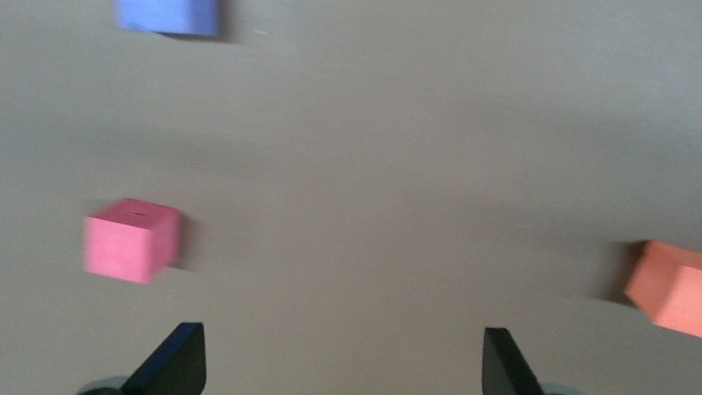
How far does the TCP still need to travel forward to reach the level of the block located at (685, 291)?
Answer:
25.5 cm.
Is the gripper currently to the right of the block located at (685, 291), so that it must move left? (yes/no)
Answer:
No.
